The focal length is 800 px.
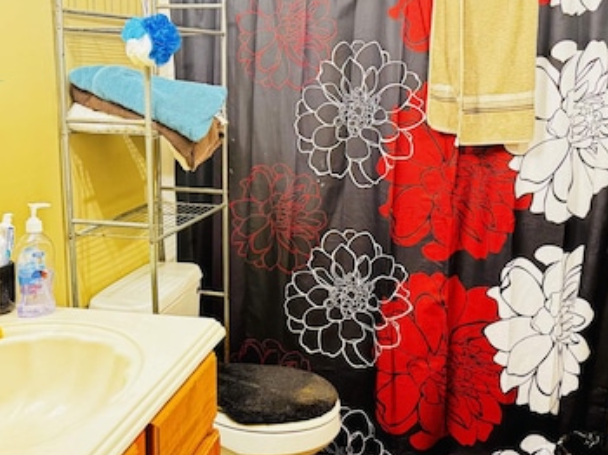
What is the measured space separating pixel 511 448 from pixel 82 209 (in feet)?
5.10

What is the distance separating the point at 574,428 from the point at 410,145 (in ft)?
3.37

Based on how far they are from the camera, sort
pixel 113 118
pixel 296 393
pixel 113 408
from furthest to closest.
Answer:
pixel 296 393
pixel 113 118
pixel 113 408

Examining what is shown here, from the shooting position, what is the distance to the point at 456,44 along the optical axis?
233 centimetres

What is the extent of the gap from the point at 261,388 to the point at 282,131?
80 cm

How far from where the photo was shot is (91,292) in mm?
2104

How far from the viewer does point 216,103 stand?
6.58 ft

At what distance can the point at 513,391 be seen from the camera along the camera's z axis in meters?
2.58

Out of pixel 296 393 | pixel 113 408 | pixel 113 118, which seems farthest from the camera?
pixel 296 393

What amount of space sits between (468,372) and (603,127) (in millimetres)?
853

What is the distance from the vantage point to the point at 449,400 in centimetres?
263

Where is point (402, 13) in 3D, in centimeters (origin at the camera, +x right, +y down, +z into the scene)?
(29, -64, 239)

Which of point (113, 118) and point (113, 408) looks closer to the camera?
point (113, 408)

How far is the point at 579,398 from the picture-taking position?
8.44 ft

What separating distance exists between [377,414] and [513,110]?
105 centimetres

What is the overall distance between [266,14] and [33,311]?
4.29ft

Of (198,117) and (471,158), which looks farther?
(471,158)

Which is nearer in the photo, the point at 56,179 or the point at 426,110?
the point at 56,179

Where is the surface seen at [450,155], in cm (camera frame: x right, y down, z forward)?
(44, -22, 244)

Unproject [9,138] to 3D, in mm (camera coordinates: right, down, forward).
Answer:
(-653, -198, 1718)

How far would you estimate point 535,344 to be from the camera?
254cm

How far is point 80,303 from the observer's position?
2.03 meters

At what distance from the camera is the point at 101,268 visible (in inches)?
85.1
